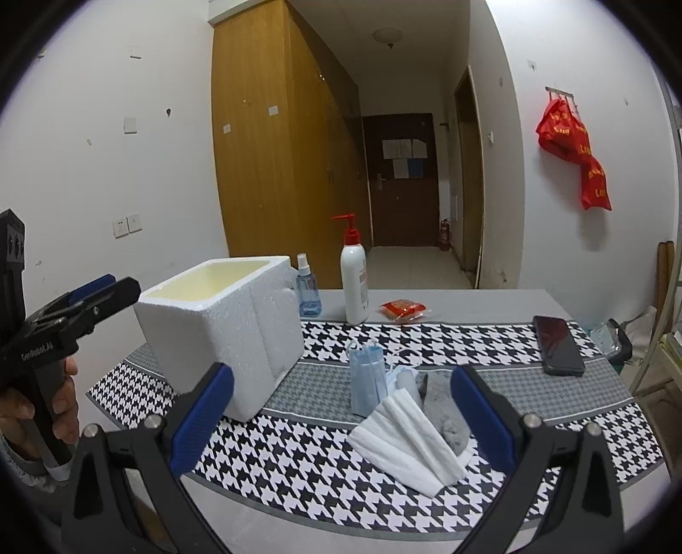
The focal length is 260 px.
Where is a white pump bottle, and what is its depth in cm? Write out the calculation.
Pixel: (355, 281)
Edge pixels: (340, 270), (366, 267)
Size in the image = sqrt((366 - 340)^2 + (270 - 267)^2) = 26 px
Actual size: about 4.8 cm
Depth = focal length * actual size / size in the image = 260 * 4.8 / 26 = 48.0 cm
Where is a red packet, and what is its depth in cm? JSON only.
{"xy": [403, 309], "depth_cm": 47.7}
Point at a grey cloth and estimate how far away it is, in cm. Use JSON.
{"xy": [446, 407], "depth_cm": 24.7}
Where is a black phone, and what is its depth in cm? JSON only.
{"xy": [557, 344], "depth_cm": 31.5}
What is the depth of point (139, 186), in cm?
95.2
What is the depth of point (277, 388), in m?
0.345
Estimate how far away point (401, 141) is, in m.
3.333
